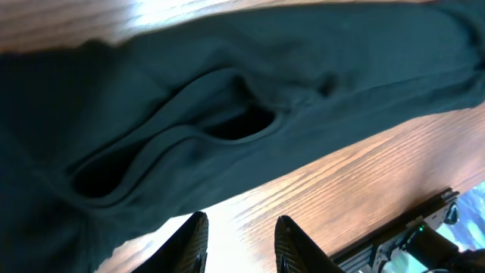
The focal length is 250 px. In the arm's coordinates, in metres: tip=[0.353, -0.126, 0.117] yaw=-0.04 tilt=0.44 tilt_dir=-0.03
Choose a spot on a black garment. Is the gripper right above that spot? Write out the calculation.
Black garment: pixel (154, 124)
Spot straight below the gripper: (177, 118)
Error right in the picture ≈ -0.018 m
Error up in the picture ≈ -0.002 m
Picture right, in the arm's axes = (cos(yaw), sin(yaw)) = (cos(-0.04), sin(-0.04)) = (0.999, -0.040)
Picture up, in the arm's axes = (-sin(yaw), cos(yaw)) = (0.040, 0.999)
Move = error right · picture right + error up · picture up = -0.018 · (0.999, -0.040) + (-0.002) · (0.040, 0.999) = (-0.018, -0.001) m
Goal = tip + move = (0.353, -0.126) + (-0.018, -0.001) = (0.335, -0.127) m
Length of the move = √((-0.018)² + (-0.001)²) = 0.018 m
Lined up (within 0.02 m)? 0.018 < 0.02, so yes
